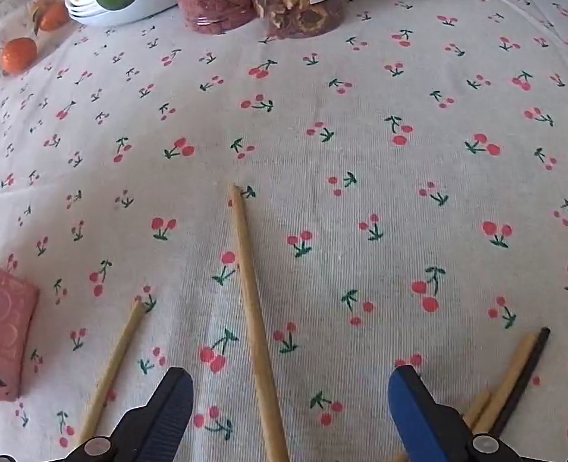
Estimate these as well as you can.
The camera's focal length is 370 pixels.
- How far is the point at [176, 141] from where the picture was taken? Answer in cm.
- approx. 18.7 cm
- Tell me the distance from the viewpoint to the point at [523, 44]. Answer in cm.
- approx. 17.8 cm
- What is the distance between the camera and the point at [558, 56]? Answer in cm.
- approx. 17.0 cm
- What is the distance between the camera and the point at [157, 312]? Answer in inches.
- approx. 5.9 in
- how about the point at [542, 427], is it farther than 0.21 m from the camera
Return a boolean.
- false
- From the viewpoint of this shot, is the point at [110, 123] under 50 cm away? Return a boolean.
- true
